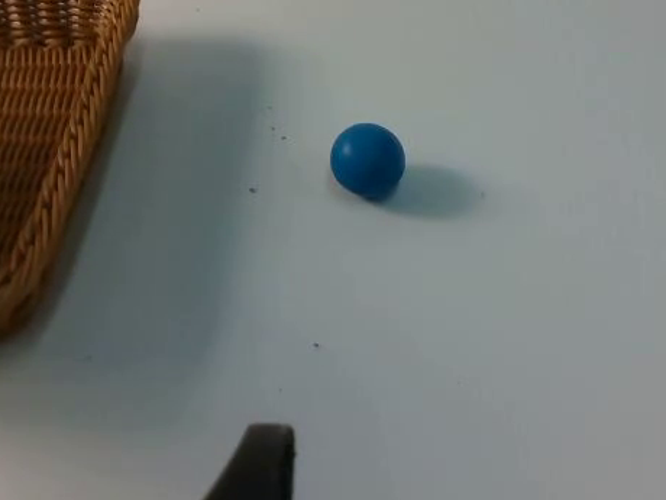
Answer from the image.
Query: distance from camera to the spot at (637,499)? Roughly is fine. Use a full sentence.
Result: The image puts the spot at (637,499) at a depth of 39cm.
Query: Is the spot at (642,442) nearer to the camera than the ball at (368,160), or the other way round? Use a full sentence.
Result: For the ball at (368,160) versus the spot at (642,442), closer to the camera is the spot at (642,442).
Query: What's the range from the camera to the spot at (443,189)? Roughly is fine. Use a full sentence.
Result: The distance from the camera to the spot at (443,189) is 51cm.
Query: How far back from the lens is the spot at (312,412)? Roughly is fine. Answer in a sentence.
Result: The distance from the camera to the spot at (312,412) comes out to 42cm.
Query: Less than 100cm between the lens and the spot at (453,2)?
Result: yes
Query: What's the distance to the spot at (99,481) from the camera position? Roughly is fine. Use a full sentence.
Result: From the viewpoint of this photo, the spot at (99,481) is 40cm away.
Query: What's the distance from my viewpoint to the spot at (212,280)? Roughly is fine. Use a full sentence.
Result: From where the picture was taken, the spot at (212,280) is about 47cm away.
